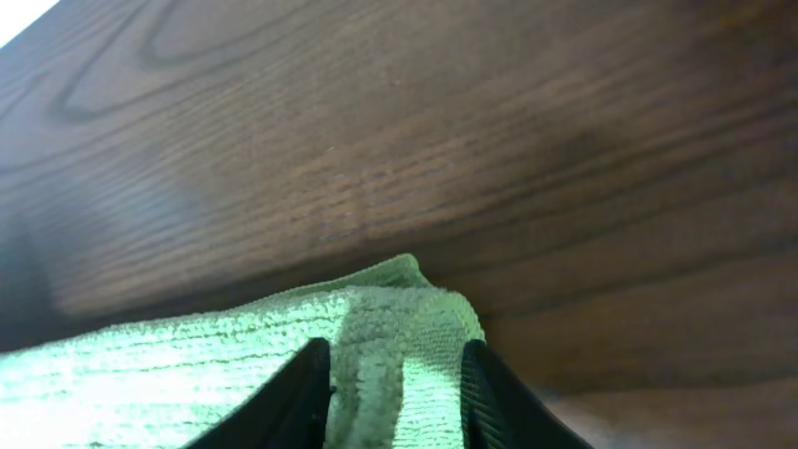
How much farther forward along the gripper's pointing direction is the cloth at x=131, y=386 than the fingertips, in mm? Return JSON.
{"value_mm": 48}
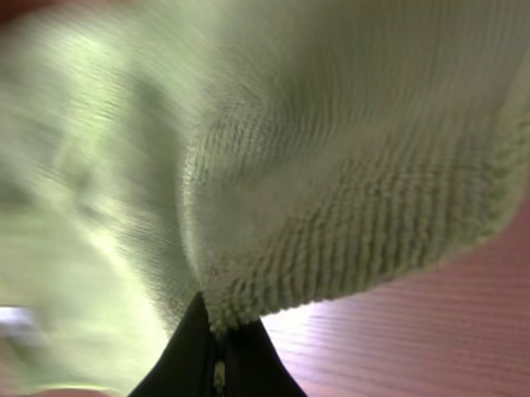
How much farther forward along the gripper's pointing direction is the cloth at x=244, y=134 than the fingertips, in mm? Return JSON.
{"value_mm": 104}
